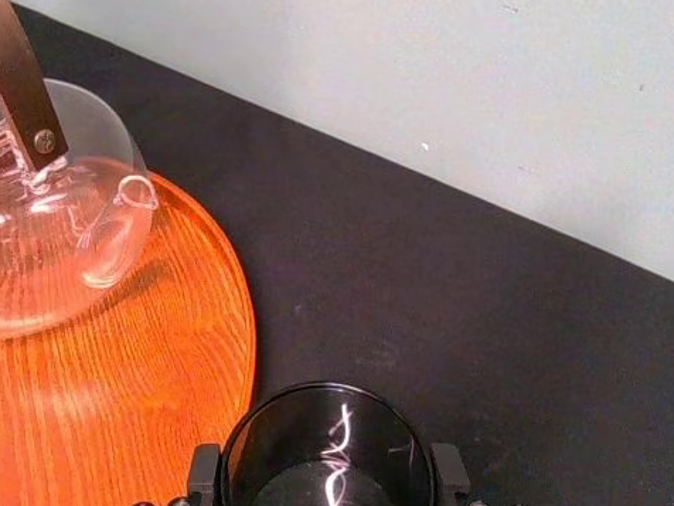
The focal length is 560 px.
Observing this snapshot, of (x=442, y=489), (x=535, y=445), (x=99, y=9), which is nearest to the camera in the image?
(x=442, y=489)

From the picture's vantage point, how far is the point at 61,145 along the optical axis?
0.228 m

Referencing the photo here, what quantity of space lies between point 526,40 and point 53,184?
238 millimetres

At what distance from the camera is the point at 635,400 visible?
257 mm

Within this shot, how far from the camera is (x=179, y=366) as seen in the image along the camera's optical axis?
0.846 feet

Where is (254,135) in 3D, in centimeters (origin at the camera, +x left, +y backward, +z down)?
(6.0, -40.9, -8.5)

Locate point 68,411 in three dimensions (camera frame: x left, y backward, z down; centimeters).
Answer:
(12.1, -23.9, 7.1)

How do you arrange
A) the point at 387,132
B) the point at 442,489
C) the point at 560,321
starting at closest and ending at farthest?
the point at 442,489, the point at 560,321, the point at 387,132

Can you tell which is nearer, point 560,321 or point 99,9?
point 560,321

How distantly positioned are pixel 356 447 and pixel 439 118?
8.74 inches

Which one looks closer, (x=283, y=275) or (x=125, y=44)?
(x=283, y=275)

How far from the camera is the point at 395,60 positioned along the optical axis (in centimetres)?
34.7

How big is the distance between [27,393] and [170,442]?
75 mm

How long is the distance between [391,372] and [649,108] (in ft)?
0.579

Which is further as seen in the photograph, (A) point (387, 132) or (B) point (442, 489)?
(A) point (387, 132)

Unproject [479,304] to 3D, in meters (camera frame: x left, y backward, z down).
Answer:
(-0.074, -0.296, 0.027)

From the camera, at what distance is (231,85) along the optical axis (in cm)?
44.9

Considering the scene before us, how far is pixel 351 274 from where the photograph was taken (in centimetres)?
31.0

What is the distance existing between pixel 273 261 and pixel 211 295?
0.043m

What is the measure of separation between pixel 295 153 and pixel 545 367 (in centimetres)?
21.8

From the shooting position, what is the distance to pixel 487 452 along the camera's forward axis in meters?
0.235

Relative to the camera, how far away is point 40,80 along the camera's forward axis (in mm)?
209

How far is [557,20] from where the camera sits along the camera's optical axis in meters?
0.282
